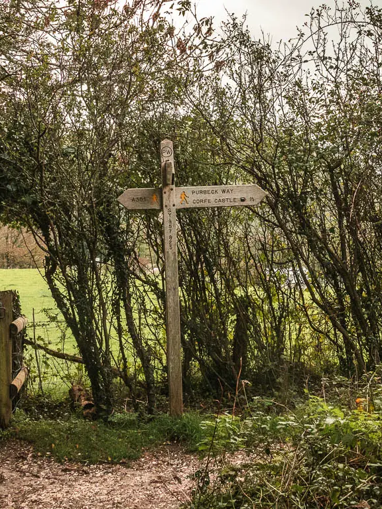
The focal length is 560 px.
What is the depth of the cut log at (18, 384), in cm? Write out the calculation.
Edges: (27, 368), (10, 397)
Physical size: about 40.2 cm
Size in pixels = sqrt((27 - 10)^2 + (397 - 368)^2) = 34 px
Depth = focal length * physical size / size in pixels = 560 * 40.2 / 34 = 662.1 cm
